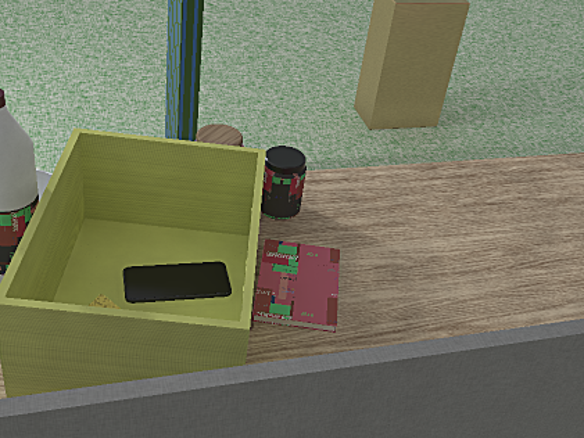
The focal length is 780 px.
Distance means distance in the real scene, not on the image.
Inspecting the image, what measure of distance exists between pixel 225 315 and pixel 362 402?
416 millimetres

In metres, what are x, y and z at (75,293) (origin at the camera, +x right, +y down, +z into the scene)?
(-0.324, 0.111, 1.164)

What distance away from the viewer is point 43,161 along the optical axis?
2.837 metres

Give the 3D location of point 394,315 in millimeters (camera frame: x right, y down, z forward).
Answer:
(160, 150, 1215)

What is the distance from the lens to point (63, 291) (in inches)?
45.79

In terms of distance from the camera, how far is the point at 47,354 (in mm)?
946

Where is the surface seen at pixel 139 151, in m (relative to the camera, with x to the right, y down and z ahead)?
(-0.239, -0.105, 1.228)

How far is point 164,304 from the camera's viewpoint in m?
1.168

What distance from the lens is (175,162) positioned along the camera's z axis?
1239 mm

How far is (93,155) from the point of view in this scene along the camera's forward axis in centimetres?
123.4

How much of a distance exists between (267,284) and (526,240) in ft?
1.668

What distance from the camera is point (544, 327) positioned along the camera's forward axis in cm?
82.4

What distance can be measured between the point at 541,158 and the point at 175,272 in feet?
2.825

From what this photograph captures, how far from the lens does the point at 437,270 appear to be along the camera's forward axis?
4.314 feet

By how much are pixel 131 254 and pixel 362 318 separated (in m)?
0.382

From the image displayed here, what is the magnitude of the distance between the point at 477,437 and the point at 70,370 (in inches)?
19.62

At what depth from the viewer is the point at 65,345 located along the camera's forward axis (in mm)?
937
